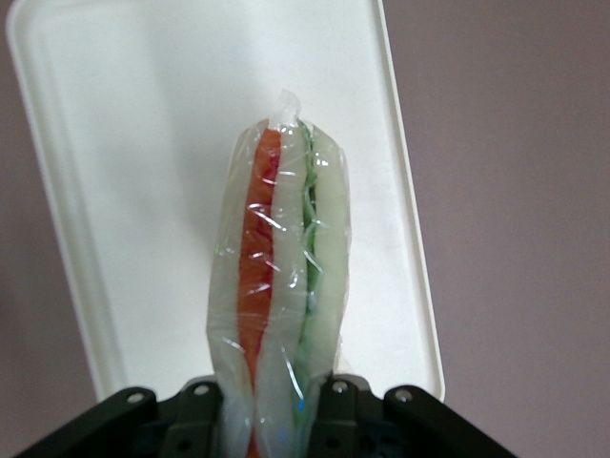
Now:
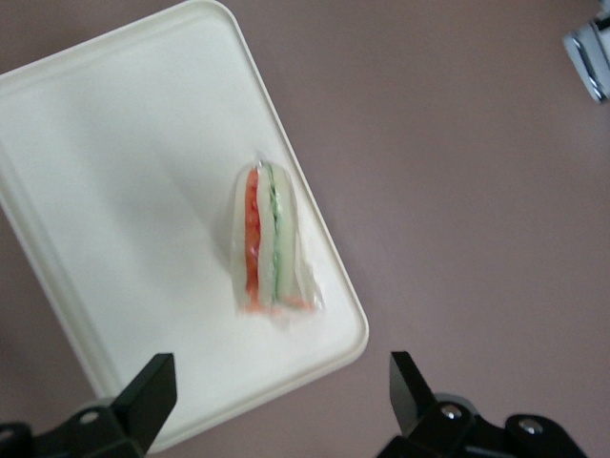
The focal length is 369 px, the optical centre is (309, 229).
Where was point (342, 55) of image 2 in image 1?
[497, 52]
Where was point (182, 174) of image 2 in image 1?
hidden
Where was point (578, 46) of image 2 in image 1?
out of view
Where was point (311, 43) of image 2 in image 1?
[461, 27]
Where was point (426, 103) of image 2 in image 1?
[586, 138]
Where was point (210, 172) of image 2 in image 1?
hidden
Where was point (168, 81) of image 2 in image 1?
[270, 34]
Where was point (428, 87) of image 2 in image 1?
[595, 117]
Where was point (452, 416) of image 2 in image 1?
on the gripper
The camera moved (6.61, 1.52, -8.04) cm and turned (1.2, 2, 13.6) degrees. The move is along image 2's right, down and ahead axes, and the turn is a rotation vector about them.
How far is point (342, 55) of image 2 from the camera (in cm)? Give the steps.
In image 1: (497, 52)
Lens distortion: small
Without the rotation = (497, 52) rotated by (-1.2, -2, -13.6) degrees = (435, 27)
Disparity in x = 435 − 342 = 93 px
Pixels from centre = 435 − 309 = 126 px
Depth = (focal length × move right − pixels from centre × move ahead) ÷ disparity = (369 × 6.61 − 126 × (-8.04)) ÷ 93 = (2439.09 − (-1013.04)) ÷ 93 = 3452.13 ÷ 93 = 37.1 cm
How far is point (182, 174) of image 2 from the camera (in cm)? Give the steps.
In image 1: hidden, so can't triangulate
Depth ≈ 35.9 cm
